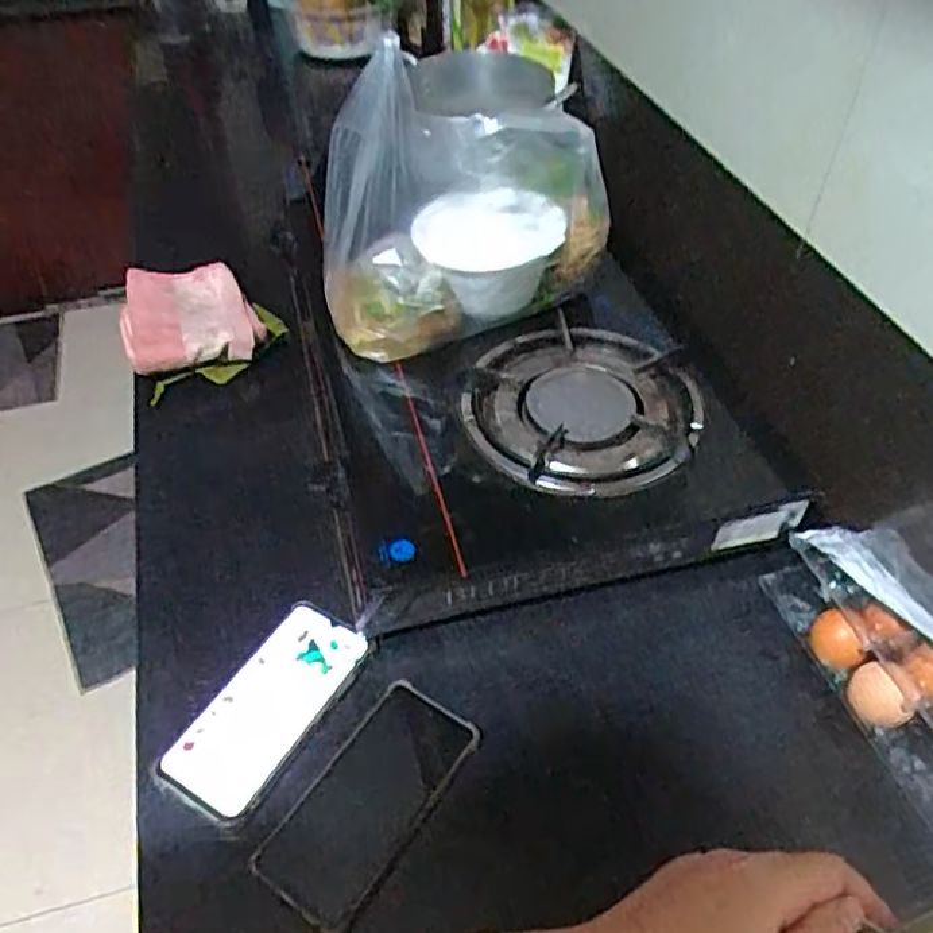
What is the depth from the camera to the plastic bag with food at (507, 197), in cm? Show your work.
Opposite edges: (390, 35), (390, 363)
True span parallel to the image plane ≈ 28.7 cm
Apparent span = 363 - 35 = 328 px
Focal length ≈ 790 px
Distance = focal length * true span / apparent span = 790 * 28.7 / 328 = 69.1 cm
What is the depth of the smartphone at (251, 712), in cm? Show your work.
Opposite edges: (336, 620), (193, 802)
True span parallel to the image plane ≈ 17.0 cm
Apparent span = sqrt((336 - 193)^2 + (802 - 620)^2) = 231 px
Distance = focal length * true span / apparent span = 790 * 17.0 / 231 = 58.1 cm
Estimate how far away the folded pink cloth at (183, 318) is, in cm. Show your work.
Opposite edges: (119, 329), (266, 329)
True span parallel to the image plane ≈ 16.4 cm
Apparent span = 266 - 119 = 147 px
Distance = focal length * true span / apparent span = 790 * 16.4 / 147 = 88.1 cm
